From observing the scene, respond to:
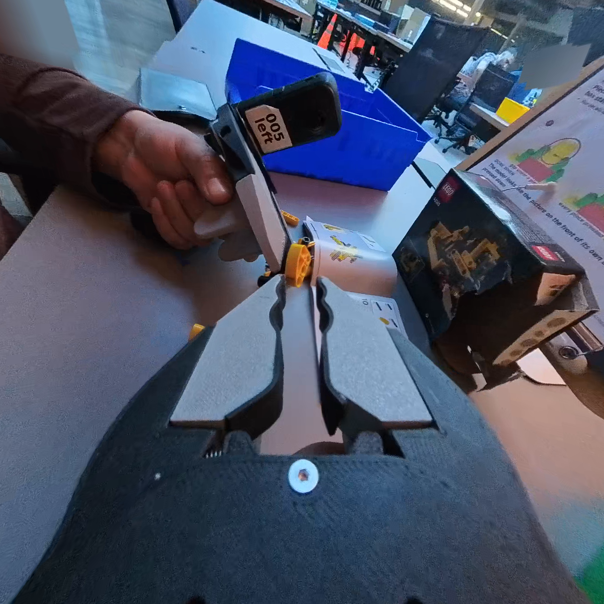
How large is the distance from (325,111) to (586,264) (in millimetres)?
274

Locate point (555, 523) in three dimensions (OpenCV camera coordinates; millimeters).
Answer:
(196, 171, 196)

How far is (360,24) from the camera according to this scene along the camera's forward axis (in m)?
3.366

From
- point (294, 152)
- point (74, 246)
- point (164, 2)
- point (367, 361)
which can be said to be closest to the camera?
point (367, 361)

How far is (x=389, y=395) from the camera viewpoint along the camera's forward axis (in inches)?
2.76

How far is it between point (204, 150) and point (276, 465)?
204mm

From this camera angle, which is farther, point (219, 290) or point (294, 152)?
point (294, 152)

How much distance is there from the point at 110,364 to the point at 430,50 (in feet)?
6.024

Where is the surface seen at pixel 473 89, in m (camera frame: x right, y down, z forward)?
(2.192, -2.710, 3.237)

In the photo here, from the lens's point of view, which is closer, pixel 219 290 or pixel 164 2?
pixel 219 290

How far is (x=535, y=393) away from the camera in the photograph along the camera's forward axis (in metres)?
0.276

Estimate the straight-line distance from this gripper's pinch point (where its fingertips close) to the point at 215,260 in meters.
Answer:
0.134

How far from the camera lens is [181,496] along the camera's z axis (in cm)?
4.7

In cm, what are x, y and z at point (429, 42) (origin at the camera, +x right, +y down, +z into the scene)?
(63.4, -129.0, 126.2)

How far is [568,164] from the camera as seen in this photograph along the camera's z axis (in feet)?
0.866

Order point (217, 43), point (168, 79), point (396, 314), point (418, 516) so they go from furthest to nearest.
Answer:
point (217, 43), point (168, 79), point (396, 314), point (418, 516)

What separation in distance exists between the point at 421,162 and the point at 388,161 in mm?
308

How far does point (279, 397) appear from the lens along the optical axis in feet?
0.256

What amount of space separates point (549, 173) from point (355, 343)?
346 millimetres

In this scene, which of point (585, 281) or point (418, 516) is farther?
point (585, 281)

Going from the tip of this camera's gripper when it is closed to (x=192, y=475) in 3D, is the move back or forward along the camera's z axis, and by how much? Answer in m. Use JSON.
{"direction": "back", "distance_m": 0.103}

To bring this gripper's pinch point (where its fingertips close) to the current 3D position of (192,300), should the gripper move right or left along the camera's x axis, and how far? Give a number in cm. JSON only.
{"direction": "left", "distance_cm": 9.4}

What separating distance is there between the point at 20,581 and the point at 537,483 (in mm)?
337

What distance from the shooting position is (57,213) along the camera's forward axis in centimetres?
23.0

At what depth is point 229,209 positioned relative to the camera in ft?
0.572

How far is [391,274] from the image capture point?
0.288 metres

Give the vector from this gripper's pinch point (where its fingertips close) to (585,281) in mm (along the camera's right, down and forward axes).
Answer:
(206, -1, 31)
